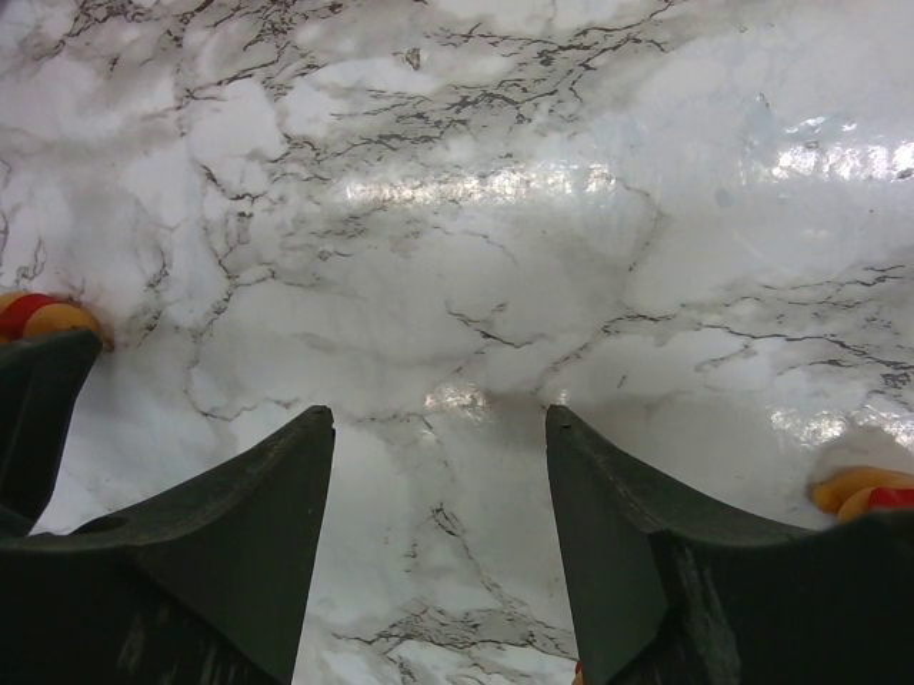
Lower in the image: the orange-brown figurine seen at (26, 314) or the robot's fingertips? The robot's fingertips
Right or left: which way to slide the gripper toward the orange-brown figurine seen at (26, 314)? Left
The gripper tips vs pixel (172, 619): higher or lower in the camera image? Higher
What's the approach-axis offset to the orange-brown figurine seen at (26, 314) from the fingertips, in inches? 3.2 inches
